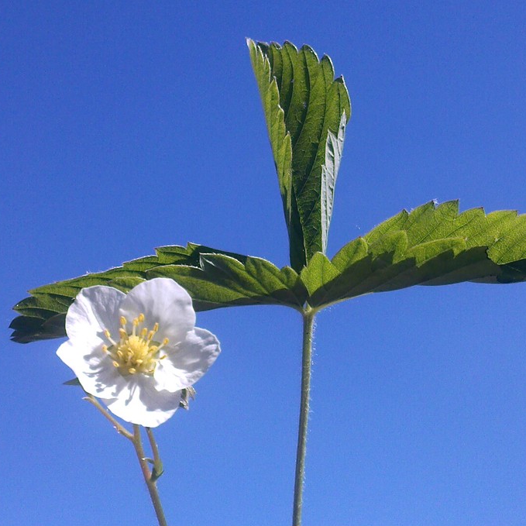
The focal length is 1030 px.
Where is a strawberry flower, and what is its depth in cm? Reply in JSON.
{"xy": [137, 348], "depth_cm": 12.8}
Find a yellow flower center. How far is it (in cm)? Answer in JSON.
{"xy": [135, 348], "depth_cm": 12.8}
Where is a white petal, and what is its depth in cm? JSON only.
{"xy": [161, 307], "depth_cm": 12.9}
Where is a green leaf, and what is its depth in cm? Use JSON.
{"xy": [456, 252], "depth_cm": 13.2}
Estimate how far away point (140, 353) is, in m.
0.128
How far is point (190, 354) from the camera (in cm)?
13.0
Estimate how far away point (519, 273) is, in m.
0.145
